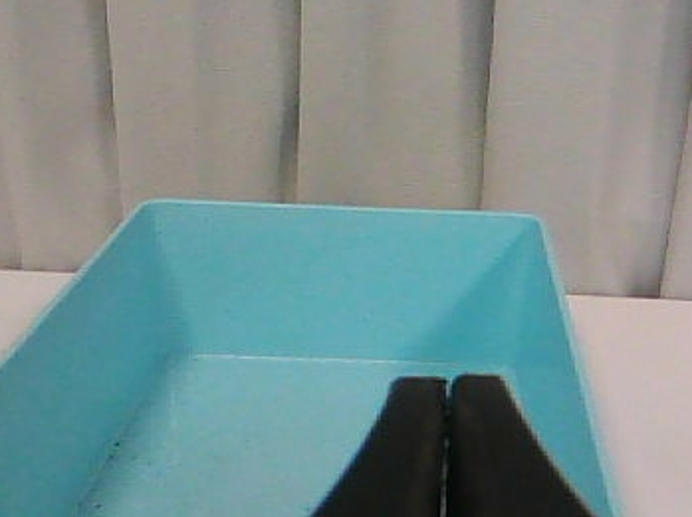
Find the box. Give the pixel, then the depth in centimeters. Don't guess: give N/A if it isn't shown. 115,353, 52.5 centimetres
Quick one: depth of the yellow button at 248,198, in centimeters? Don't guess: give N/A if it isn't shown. N/A
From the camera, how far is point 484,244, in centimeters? 56.5
